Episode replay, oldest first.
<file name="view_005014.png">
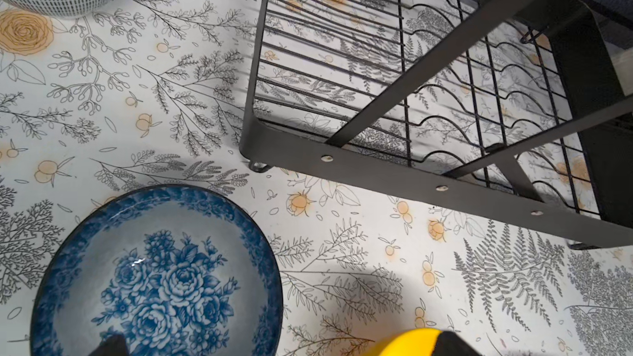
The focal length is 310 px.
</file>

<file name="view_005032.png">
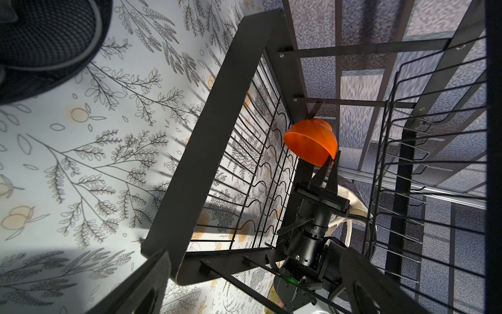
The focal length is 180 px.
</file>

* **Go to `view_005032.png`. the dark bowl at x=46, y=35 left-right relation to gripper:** Left
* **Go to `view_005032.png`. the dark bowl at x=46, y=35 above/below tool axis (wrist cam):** 3.8 inches up
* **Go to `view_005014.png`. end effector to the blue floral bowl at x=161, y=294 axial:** 3.2 inches
